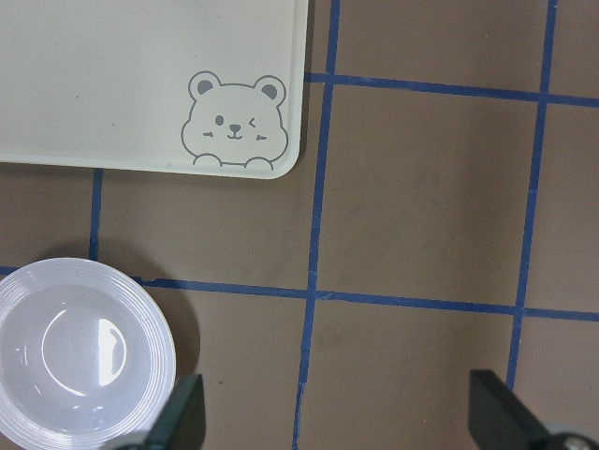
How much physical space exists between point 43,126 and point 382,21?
38.5 centimetres

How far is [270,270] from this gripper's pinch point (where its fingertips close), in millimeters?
334

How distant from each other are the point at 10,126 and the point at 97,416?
0.333 meters

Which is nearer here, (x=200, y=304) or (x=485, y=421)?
(x=485, y=421)

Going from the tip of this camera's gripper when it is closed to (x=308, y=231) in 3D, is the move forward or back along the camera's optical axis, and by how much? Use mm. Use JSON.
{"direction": "forward", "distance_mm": 328}

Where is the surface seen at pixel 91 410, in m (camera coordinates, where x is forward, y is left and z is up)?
(0.486, 0.236, -0.207)

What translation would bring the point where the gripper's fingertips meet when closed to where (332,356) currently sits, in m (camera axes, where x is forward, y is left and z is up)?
(0.339, -0.024, -0.093)

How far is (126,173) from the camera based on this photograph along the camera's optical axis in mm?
480

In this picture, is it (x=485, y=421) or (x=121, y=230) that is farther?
(x=121, y=230)

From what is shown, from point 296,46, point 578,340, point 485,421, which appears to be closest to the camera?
point 485,421

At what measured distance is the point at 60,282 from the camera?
1.502 feet

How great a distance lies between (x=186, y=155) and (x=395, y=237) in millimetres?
249

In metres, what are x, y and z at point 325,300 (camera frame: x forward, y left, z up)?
(0.494, -0.027, -0.085)

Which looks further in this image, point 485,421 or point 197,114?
point 197,114

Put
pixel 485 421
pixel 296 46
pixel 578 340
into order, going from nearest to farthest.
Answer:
pixel 485 421 → pixel 296 46 → pixel 578 340

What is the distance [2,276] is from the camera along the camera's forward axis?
48.8 centimetres

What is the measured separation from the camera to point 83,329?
1.586 feet

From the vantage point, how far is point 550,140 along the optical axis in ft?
1.586

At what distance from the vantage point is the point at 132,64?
469 mm

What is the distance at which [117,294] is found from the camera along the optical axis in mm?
460

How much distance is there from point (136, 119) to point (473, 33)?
0.379m

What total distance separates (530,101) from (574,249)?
17.4 centimetres

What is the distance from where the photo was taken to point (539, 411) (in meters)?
0.507

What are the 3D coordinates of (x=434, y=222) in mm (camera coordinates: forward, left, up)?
(489, -150, 3)

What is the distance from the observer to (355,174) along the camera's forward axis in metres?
0.484

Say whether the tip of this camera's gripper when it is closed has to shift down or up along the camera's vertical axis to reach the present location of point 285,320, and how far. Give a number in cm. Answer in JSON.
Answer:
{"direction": "down", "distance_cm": 5.0}

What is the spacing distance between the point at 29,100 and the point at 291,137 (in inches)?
11.29
